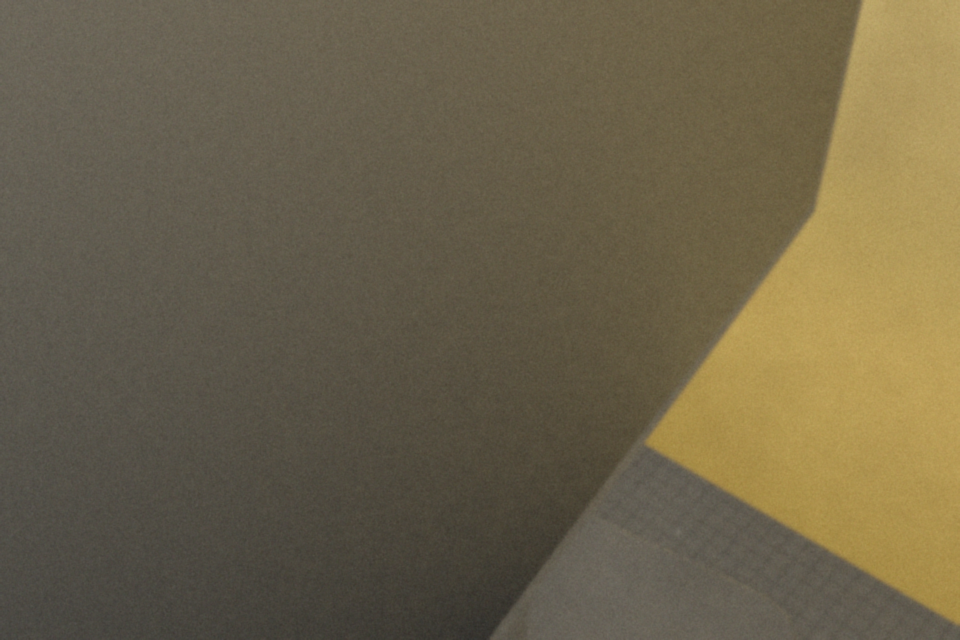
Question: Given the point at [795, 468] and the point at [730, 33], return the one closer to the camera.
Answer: The point at [730, 33]

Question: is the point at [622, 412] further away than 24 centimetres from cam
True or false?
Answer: True

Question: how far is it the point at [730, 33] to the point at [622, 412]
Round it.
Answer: 14 centimetres

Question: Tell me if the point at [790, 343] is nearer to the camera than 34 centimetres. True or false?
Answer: False

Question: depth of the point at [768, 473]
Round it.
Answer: 87 centimetres

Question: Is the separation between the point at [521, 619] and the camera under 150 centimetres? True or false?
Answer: True

